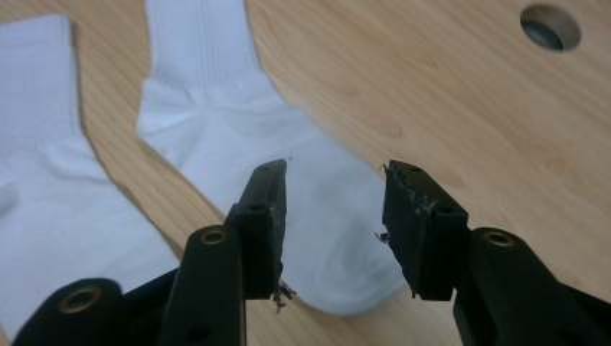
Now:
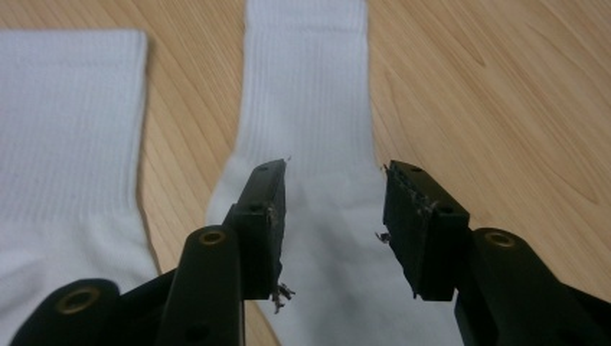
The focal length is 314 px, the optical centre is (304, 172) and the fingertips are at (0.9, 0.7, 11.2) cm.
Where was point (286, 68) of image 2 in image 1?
[181, 19]
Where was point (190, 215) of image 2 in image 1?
[126, 133]
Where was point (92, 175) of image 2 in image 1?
[43, 119]
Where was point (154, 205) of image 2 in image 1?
[97, 132]
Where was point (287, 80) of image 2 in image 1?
[184, 27]
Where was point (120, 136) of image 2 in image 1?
[60, 89]
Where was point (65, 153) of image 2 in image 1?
[18, 108]
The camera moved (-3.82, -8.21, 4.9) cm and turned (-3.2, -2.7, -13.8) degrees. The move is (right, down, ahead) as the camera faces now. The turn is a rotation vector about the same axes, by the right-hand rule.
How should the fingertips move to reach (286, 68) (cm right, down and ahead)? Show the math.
Match in image 1: (181, 19)
Lens distortion: small
Corrected for the turn = (181, 19) rotated by (3.2, 2.7, 13.8) degrees = (237, -25)
Disparity in y = -25 − 68 = -93 px
Pixels from centre = -25 − 172 = -197 px
Depth = (focal length × move down − pixels from centre × move ahead) / disparity = (314 × (-8.21) − (-197) × 4.9) / (-93) = (-2577.94 − (-965.3)) / (-93) = -1612.64 / (-93) = 17.3 cm
Right of the camera = (x − centre x) × depth / focal length = (286 − 304) × 17.3 / 314 = -1.0 cm
Down from the camera = (y − centre y) × depth / focal length = (68 − 172) × 17.3 / 314 = -5.7 cm
Offset = (right, down, depth) − fingertips = (-1.0, -5.7, 17.3) − (0.9, 0.7, 11.2) = (-1.9, -6.4, 6.1) cm
Is that point where the fingertips would close? no
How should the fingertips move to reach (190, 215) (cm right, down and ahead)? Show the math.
Match in image 1: (126, 133)
Lens distortion: small
Corrected for the turn = (126, 133) rotated by (3.2, 2.7, 13.8) degrees = (159, 77)
Disparity in y = 77 − 215 = -138 px
Pixels from centre = 77 − 172 = -95 px
Depth = (focal length × move down − pixels from centre × move ahead) / disparity = (314 × (-8.21) − (-95) × 4.9) / (-138) = (-2577.94 − (-465.5)) / (-138) = -2112.44 / (-138) = 15.3 cm
Right of the camera = (x − centre x) × depth / focal length = (190 − 304) × 15.3 / 314 = -5.6 cm
Down from the camera = (y − centre y) × depth / focal length = (215 − 172) × 15.3 / 314 = 2.1 cm
Offset = (right, down, depth) − fingertips = (-5.6, 2.1, 15.3) − (0.9, 0.7, 11.2) = (-6.5, 1.4, 4.1) cm
Is that point where the fingertips would close? no
